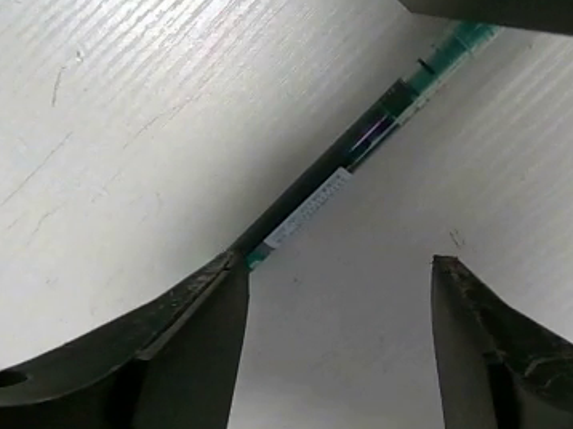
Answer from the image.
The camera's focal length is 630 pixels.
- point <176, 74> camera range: 0.170 m.
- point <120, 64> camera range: 0.170 m.
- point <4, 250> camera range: 0.188 m.
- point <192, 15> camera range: 0.165 m.
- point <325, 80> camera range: 0.168 m.
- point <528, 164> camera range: 0.173 m.
